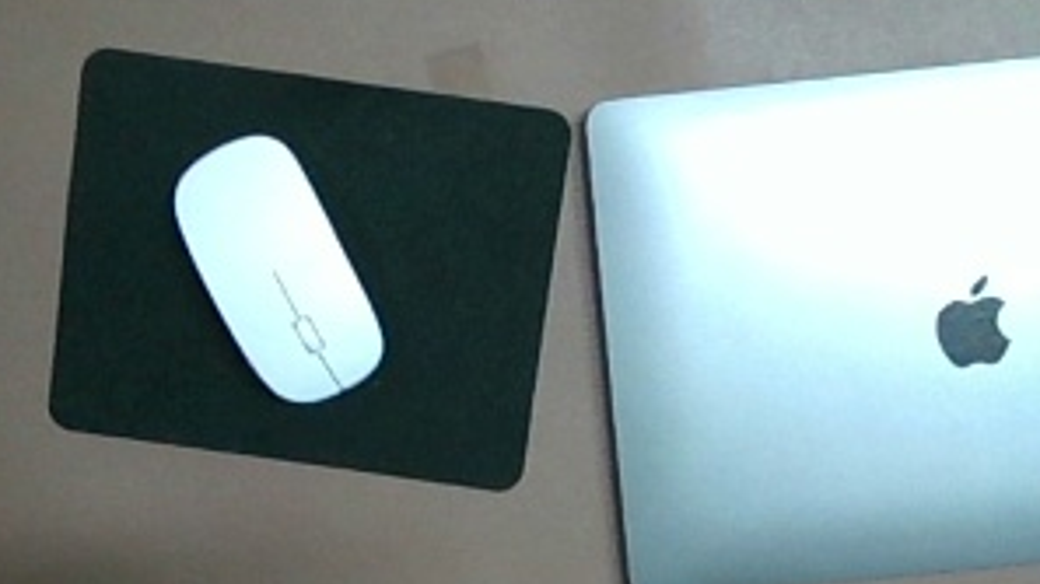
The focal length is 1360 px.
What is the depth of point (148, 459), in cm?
58.7
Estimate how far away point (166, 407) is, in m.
0.58
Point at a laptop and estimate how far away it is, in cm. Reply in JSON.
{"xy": [943, 319], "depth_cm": 56.6}
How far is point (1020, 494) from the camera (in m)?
0.58
